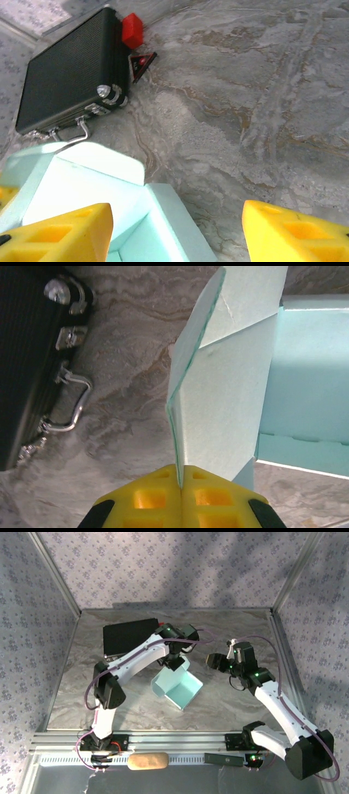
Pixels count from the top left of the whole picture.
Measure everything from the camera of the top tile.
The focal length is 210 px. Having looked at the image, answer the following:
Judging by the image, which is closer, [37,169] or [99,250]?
[99,250]

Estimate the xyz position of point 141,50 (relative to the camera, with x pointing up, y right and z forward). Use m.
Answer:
(0.159, -0.067, 0.422)

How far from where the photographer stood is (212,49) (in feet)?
1.091

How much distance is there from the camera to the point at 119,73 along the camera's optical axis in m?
0.386

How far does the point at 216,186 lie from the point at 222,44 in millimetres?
211

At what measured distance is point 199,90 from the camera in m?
0.324

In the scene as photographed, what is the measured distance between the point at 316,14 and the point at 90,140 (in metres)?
0.418

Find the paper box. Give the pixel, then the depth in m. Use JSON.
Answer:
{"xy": [82, 186], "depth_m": 0.225}

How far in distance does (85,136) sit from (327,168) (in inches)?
15.67

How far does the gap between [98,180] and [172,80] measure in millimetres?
204

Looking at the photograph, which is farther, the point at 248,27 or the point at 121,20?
the point at 121,20

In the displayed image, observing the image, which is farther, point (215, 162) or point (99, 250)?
point (215, 162)

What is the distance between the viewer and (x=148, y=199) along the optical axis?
9.80 inches

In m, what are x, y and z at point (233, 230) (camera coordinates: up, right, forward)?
(-0.115, 0.068, 0.246)

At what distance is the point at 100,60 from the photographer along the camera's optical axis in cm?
36.9

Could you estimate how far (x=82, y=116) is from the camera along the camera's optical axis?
41.1 centimetres

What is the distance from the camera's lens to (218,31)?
0.336 meters

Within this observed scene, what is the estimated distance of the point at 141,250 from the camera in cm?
27.6
